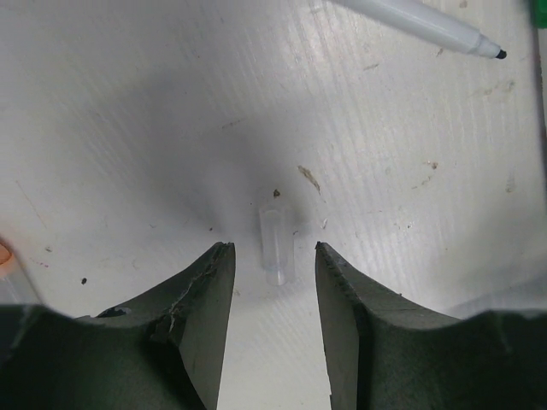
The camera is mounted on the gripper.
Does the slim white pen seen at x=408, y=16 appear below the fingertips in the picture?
No.
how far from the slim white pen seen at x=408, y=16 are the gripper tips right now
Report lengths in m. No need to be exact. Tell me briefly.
About 0.10 metres from the slim white pen seen at x=408, y=16.
